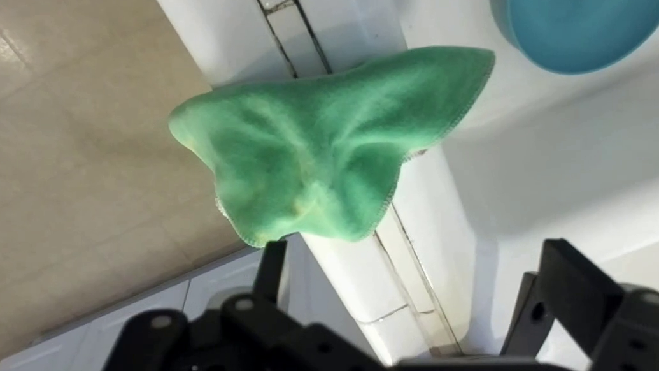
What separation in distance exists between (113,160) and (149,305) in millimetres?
420

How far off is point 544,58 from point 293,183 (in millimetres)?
303

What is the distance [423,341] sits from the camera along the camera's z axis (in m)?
0.336

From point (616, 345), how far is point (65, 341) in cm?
157.7

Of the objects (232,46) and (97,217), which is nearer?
(232,46)

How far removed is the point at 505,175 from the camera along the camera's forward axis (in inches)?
15.87

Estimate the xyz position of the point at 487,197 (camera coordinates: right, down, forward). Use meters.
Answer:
(0.132, 0.010, 0.390)

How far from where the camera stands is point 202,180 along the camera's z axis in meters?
1.256

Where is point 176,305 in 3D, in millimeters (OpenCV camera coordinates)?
(-410, 323, 1246)

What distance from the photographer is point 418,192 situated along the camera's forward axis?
0.271 m

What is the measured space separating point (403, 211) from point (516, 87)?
238 mm

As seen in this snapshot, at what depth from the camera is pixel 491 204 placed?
37.8cm

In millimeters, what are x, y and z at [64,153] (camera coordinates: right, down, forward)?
(-678, -80, 1200)

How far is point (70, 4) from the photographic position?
1.027 m

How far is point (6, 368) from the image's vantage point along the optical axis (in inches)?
54.82

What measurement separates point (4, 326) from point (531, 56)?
5.597ft

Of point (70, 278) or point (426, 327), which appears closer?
point (426, 327)

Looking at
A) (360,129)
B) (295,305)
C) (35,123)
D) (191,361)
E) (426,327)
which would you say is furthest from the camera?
(35,123)

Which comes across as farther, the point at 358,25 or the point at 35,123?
the point at 35,123

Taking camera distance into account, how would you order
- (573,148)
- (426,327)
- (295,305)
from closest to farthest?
(426,327)
(573,148)
(295,305)

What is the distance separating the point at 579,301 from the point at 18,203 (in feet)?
4.761

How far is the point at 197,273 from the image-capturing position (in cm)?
133.6

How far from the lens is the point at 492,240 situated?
330mm
